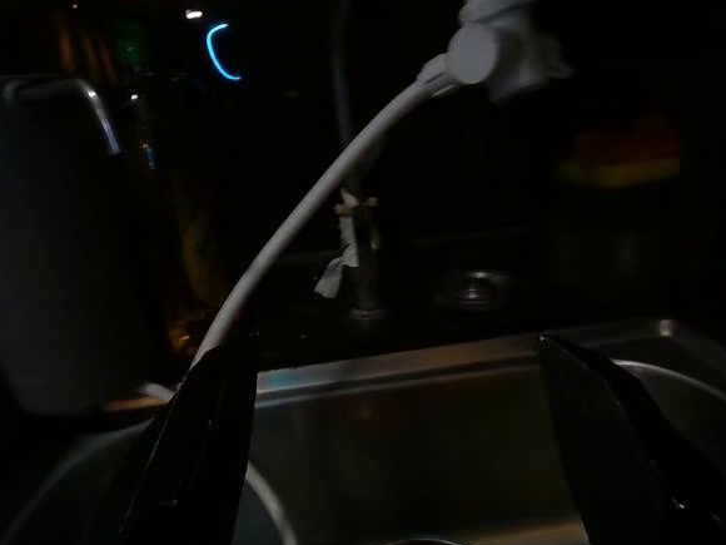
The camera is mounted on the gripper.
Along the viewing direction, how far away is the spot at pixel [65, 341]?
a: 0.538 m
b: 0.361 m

b

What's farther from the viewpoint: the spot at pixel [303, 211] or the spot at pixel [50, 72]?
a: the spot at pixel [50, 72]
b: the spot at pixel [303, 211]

a

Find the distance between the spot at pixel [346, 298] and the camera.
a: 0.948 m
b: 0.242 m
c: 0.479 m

c

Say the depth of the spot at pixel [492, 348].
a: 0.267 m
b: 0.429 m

b

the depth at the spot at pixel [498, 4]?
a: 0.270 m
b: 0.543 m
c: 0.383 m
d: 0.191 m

a

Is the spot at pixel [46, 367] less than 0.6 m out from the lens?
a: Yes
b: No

a

